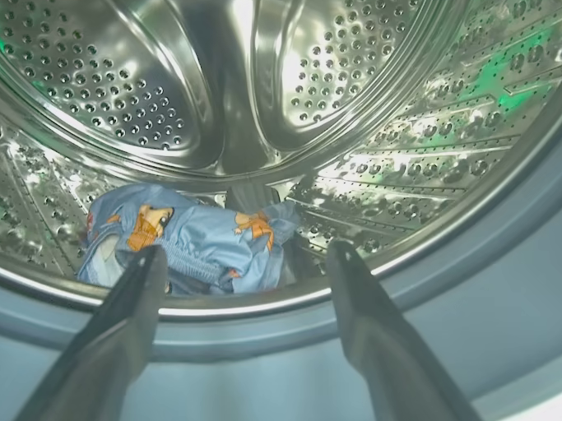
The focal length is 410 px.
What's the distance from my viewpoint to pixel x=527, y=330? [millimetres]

159 mm

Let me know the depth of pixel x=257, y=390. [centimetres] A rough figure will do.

19 cm

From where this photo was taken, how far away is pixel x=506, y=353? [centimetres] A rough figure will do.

16 cm

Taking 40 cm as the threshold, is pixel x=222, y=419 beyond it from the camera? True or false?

false

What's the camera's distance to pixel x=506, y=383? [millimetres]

155 mm

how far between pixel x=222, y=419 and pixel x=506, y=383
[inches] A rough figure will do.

4 in

